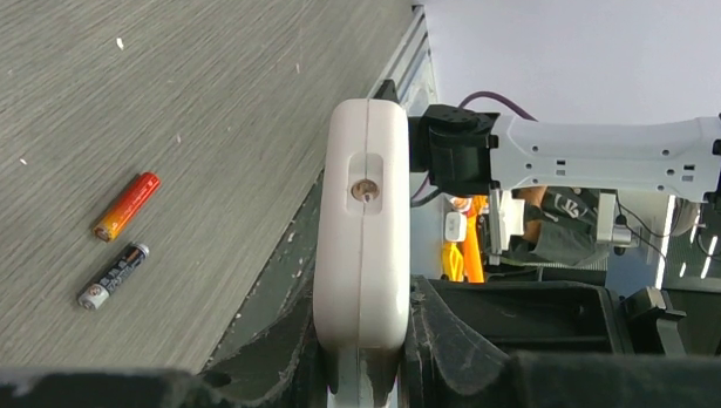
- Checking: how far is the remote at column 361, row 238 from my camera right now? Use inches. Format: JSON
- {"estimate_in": 3.7}
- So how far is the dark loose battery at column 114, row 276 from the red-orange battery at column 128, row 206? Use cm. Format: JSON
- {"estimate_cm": 3.5}
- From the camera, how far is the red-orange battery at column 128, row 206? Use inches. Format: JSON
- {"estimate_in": 10.3}
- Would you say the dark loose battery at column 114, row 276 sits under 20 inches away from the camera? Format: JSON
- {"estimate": true}
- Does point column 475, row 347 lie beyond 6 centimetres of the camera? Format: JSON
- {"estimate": true}
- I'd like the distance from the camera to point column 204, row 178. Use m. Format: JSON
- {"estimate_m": 0.330}
